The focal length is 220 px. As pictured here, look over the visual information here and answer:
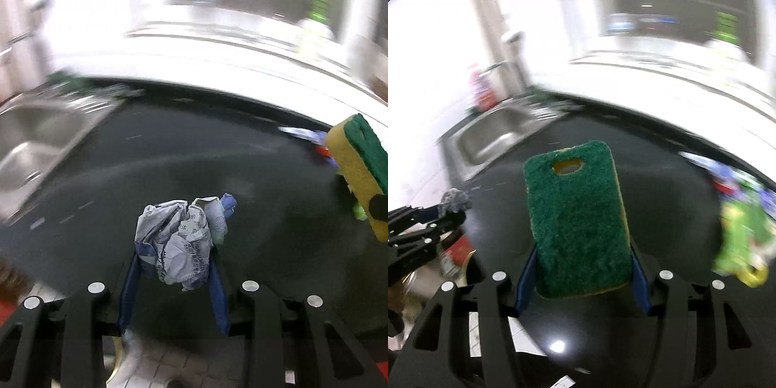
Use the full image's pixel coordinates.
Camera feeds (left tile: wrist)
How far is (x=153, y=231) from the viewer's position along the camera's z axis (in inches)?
4.15

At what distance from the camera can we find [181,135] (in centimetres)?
42.8

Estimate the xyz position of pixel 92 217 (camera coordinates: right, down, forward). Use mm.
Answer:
(-146, 35, 290)

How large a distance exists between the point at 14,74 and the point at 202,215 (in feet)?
3.04

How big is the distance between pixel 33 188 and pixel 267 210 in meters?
0.39

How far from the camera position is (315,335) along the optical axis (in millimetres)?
50

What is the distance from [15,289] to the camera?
70.4cm

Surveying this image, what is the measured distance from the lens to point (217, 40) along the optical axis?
0.40m

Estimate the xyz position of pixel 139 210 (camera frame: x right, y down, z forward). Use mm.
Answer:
(-79, 23, 307)

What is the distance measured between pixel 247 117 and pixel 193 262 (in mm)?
482

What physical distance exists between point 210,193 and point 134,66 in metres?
0.42

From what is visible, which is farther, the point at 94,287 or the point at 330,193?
the point at 330,193

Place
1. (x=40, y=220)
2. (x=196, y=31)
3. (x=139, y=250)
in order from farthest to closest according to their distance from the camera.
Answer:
(x=196, y=31), (x=40, y=220), (x=139, y=250)

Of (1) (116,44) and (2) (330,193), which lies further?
(1) (116,44)

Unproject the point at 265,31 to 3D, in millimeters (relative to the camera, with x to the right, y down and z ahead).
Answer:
(193, -403, 414)

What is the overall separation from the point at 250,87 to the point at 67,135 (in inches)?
20.74

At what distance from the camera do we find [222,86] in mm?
491

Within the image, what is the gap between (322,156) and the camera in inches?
17.46

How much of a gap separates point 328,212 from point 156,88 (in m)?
0.50

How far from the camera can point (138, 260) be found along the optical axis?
0.336ft

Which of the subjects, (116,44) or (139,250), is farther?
(116,44)

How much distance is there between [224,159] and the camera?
1.291ft

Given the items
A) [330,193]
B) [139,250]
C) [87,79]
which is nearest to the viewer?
[139,250]
